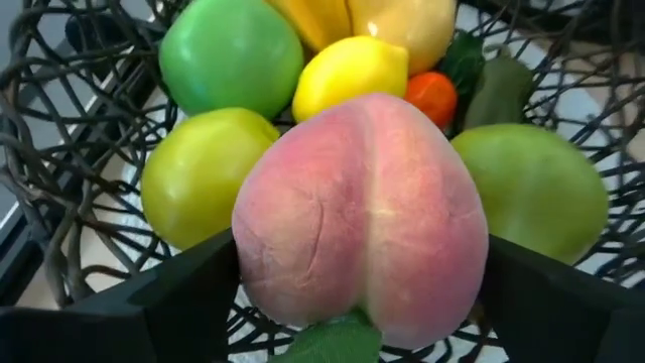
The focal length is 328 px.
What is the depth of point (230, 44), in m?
0.159
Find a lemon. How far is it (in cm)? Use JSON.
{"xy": [348, 73], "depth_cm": 16.1}
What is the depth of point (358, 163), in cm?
8.3
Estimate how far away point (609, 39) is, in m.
0.278
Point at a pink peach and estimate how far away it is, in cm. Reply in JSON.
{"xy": [368, 217], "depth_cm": 8.0}
